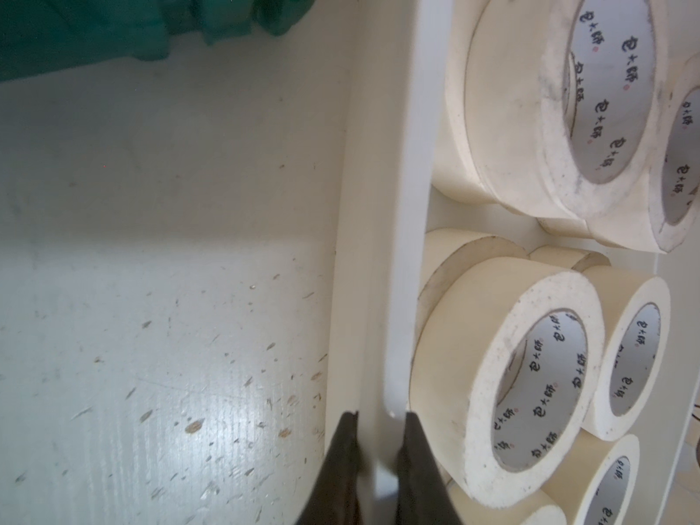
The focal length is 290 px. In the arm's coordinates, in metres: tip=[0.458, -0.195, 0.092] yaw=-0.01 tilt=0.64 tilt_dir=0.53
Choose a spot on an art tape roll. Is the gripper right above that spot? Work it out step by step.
Art tape roll: pixel (507, 359)
Going straight down, the gripper lands at: (305, 343)
Offset right in the picture ≈ 0.062 m
Offset up in the picture ≈ 0.006 m (measured parallel to the ground, though from here the point appears below the landing spot)
Picture right, in the arm's axes = (cos(yaw), sin(yaw)) = (cos(-0.01), sin(-0.01)) = (1.000, -0.010)
Picture up, in the arm's axes = (-sin(yaw), cos(yaw)) = (0.010, 1.000)
Move = offset right · picture right + offset up · picture up = 0.062 · (1.000, -0.010) + 0.006 · (0.010, 1.000) = (0.062, 0.005) m
Goal = tip + move = (0.458, -0.195) + (0.062, 0.005) = (0.520, -0.190) m
Length of the move = √(0.062² + 0.005²) = 0.062 m
Lined up (within 0.02 m)? 0.062 ≥ 0.02, so no
